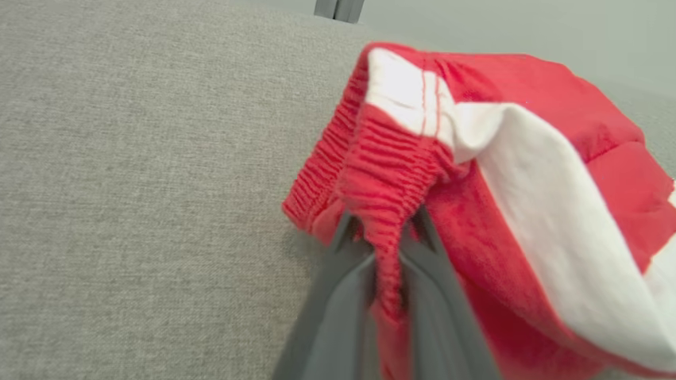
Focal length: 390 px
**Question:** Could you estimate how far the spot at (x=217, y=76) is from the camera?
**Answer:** Relative to the camera, the spot at (x=217, y=76) sits at a depth of 23.2 centimeters.

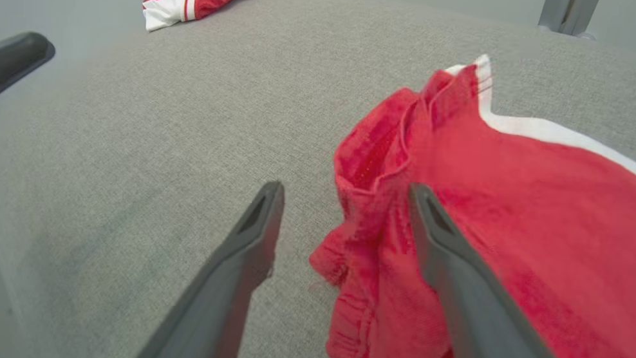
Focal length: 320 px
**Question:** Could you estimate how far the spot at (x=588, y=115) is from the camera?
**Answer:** Relative to the camera, the spot at (x=588, y=115) sits at a depth of 20.2 centimeters.

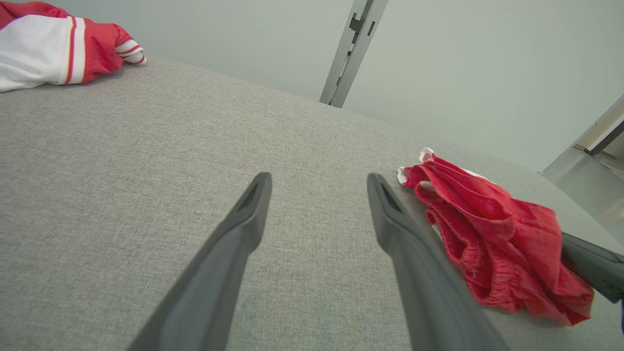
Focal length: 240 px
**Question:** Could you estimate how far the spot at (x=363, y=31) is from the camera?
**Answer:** Relative to the camera, the spot at (x=363, y=31) sits at a depth of 62.7 centimeters.

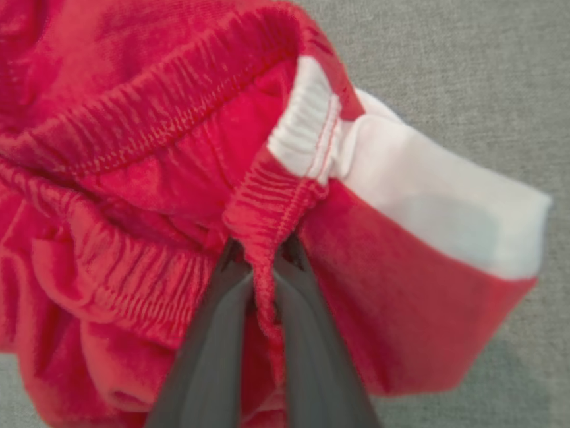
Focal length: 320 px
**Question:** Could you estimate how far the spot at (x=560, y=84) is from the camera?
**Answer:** Relative to the camera, the spot at (x=560, y=84) sits at a depth of 11.8 centimeters.

